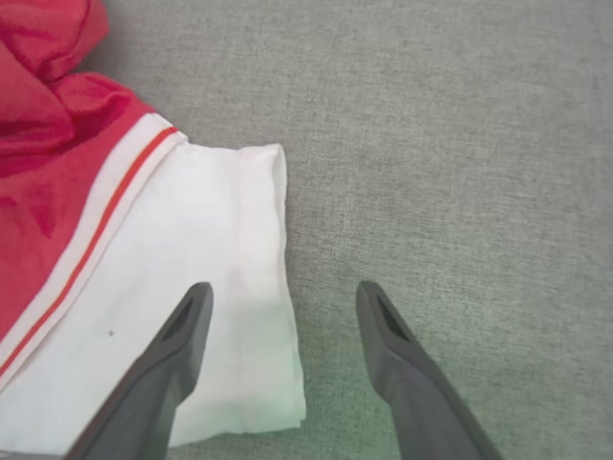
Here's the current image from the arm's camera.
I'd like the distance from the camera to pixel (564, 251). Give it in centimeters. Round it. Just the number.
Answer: 14
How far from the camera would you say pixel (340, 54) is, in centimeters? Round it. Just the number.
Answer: 17
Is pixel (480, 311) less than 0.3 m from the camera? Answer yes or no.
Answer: yes
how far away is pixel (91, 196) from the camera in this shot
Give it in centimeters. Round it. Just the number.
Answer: 13
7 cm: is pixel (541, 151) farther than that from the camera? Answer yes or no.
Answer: yes
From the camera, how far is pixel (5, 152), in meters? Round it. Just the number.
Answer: 0.13
